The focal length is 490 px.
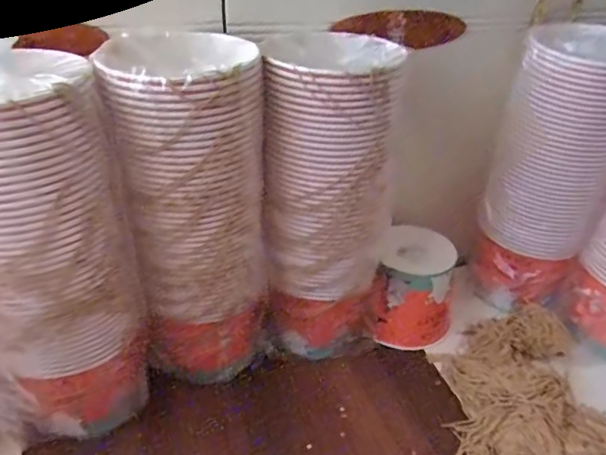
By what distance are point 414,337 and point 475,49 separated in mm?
435

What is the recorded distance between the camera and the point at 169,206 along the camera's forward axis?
0.503m

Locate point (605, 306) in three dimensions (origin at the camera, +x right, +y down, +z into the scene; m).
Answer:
(0.441, 0.115, 0.715)

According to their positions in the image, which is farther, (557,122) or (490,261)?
(490,261)

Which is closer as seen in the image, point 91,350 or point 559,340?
point 91,350

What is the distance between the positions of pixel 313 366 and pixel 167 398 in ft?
0.682

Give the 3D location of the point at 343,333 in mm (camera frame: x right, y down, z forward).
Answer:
(59, 156, 722)

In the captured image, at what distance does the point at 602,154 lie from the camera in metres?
0.655

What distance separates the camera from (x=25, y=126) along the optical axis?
1.272ft

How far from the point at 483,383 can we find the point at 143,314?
45.2cm

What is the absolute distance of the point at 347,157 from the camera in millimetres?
532

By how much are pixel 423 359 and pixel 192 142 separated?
48.6 centimetres

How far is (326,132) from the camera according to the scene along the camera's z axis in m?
0.519

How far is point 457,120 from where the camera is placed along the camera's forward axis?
0.781 meters

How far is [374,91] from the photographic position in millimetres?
490

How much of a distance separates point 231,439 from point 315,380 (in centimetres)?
14.3

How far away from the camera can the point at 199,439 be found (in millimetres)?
614

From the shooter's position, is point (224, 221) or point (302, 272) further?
point (302, 272)

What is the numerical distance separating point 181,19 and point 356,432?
77.7cm

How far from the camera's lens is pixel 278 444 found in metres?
0.621

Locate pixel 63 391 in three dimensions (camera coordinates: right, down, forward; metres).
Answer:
(-0.269, 0.184, 0.551)

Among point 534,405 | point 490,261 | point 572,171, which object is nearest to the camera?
point 534,405

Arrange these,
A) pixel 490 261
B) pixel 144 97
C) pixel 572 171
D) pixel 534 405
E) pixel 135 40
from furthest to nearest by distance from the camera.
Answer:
pixel 490 261 > pixel 572 171 > pixel 534 405 > pixel 135 40 > pixel 144 97
